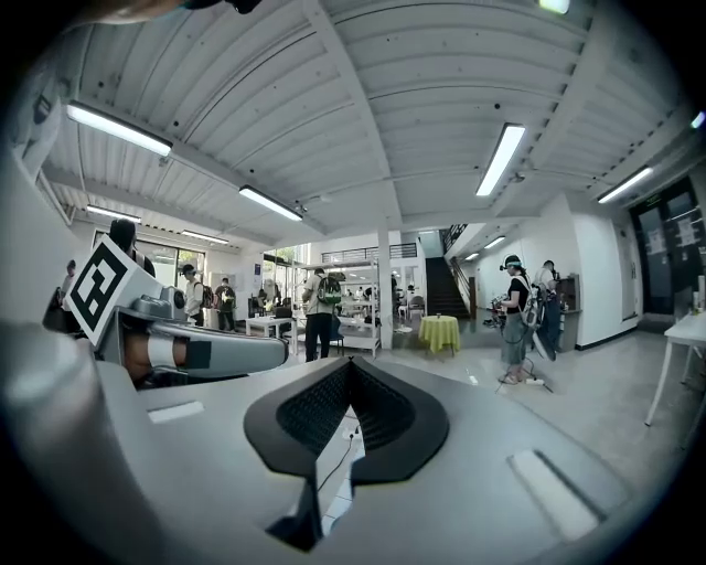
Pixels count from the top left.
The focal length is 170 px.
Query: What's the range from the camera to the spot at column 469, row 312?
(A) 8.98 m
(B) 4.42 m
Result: (B) 4.42 m
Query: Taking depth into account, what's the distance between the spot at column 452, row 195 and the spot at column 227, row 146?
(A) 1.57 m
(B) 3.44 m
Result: (B) 3.44 m
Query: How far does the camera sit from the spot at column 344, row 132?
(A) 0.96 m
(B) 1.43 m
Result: (B) 1.43 m
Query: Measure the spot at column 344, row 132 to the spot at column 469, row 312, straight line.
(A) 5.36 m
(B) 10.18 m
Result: (A) 5.36 m
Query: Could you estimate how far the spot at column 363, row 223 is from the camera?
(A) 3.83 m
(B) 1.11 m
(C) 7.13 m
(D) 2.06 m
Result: (A) 3.83 m
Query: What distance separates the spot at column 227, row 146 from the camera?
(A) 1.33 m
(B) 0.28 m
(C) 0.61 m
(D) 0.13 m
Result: (A) 1.33 m
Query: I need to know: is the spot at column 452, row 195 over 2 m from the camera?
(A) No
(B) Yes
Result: (B) Yes
